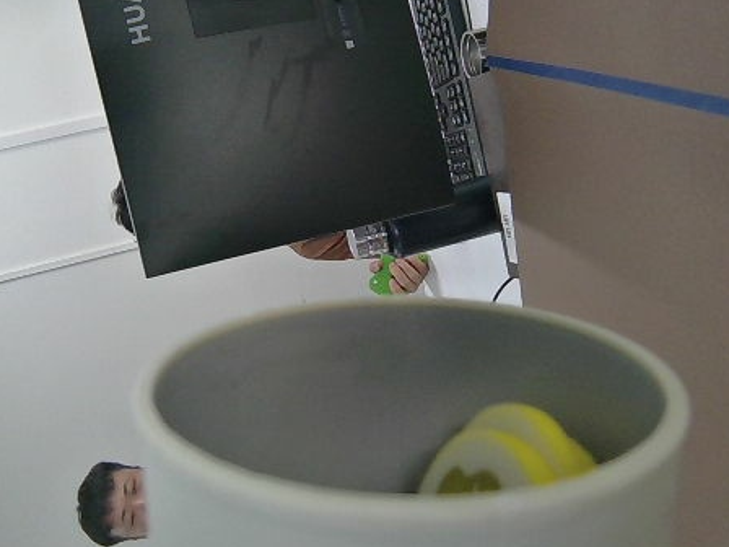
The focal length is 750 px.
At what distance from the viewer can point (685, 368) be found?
50.9 centimetres

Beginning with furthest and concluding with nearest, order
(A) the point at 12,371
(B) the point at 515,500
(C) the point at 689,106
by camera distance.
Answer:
(A) the point at 12,371 → (C) the point at 689,106 → (B) the point at 515,500

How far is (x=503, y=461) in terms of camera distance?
14.0cm

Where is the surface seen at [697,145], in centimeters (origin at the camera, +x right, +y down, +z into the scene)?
(19.0, -7.3, 43.7)

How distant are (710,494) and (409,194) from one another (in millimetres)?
374

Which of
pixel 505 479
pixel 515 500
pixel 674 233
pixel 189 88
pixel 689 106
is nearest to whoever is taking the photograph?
pixel 515 500

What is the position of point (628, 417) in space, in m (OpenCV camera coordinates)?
(0.049, 0.027, 0.143)

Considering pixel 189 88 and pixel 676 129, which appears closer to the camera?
pixel 676 129

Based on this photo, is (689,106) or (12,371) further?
(12,371)

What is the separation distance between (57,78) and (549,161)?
83.29 inches

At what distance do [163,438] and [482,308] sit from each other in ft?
0.243

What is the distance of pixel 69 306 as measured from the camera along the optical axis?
255.0 cm

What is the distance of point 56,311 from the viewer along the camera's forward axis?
2542 millimetres

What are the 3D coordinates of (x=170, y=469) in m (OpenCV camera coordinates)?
(-0.026, 0.026, 0.101)

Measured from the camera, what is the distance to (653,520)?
0.348ft

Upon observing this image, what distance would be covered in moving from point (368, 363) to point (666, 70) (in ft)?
1.202

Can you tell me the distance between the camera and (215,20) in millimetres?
708

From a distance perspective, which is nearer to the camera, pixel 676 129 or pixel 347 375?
pixel 347 375

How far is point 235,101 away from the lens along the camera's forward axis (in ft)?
2.327

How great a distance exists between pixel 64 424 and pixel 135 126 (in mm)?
2249

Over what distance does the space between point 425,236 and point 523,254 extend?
17.5 centimetres

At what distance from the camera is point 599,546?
0.097 metres

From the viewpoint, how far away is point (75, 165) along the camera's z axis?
2.422 m
